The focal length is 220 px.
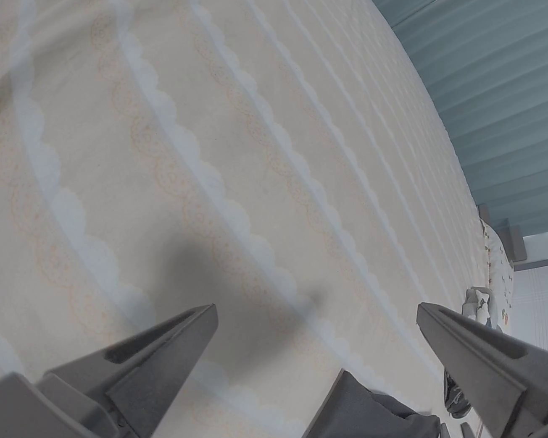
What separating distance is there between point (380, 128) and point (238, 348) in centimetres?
33.2

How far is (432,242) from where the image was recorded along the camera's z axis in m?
0.333

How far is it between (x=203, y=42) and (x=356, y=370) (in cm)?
32.0

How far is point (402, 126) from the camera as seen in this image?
0.365 meters

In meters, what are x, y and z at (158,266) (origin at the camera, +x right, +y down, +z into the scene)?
(-0.062, 0.026, 0.113)

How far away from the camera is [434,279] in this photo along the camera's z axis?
12.39 inches

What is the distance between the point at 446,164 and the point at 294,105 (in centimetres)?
68.4

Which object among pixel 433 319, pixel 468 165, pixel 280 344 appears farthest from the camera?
pixel 468 165

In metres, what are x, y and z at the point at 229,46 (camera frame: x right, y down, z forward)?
(-0.045, -0.150, 0.161)

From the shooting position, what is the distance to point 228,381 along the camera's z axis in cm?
11.7

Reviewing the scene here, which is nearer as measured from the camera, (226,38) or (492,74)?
(226,38)

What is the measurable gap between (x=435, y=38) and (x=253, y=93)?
137.1 cm

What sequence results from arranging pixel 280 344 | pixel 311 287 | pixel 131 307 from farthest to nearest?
1. pixel 311 287
2. pixel 280 344
3. pixel 131 307

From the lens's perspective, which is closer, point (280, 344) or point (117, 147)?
point (117, 147)

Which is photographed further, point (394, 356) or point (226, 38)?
point (394, 356)

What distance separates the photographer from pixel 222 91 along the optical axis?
0.495ft

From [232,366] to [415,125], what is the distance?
57.4cm

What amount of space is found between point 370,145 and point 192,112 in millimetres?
224

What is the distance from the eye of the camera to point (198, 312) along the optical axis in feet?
0.292

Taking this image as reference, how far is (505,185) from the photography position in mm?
911

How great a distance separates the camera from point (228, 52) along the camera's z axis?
0.521ft

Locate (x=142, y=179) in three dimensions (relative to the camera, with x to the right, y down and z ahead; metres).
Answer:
(-0.074, -0.020, 0.115)

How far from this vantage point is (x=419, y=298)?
0.266 m
